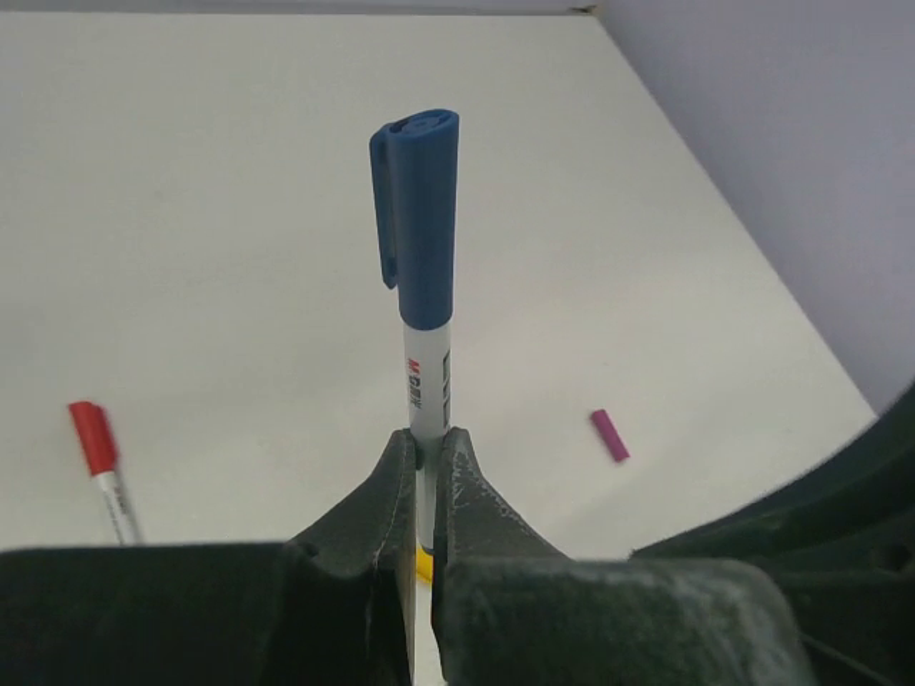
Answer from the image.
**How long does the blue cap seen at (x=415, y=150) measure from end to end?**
It measures roughly 45 millimetres.

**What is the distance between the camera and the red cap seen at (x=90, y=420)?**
The depth is 291 millimetres.

